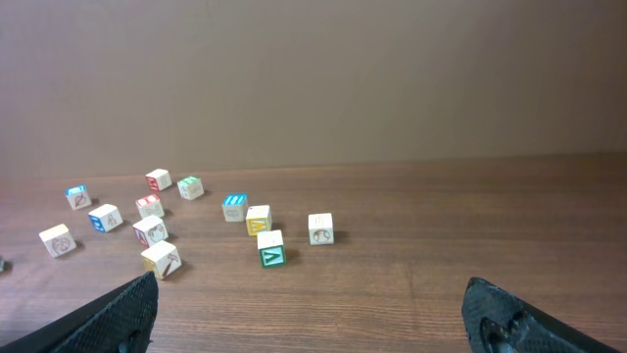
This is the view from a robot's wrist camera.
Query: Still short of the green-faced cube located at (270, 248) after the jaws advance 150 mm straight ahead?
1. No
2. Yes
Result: 2
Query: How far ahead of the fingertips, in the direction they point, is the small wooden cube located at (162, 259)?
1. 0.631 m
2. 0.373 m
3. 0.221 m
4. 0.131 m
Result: 3
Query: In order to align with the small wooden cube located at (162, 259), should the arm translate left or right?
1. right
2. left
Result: 2
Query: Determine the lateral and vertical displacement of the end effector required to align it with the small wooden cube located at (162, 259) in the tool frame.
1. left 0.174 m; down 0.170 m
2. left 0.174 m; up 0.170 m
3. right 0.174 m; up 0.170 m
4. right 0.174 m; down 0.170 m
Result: 1
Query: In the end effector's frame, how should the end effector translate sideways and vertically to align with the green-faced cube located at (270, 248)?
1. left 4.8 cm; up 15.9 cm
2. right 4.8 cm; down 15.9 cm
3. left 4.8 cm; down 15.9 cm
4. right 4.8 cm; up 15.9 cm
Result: 3
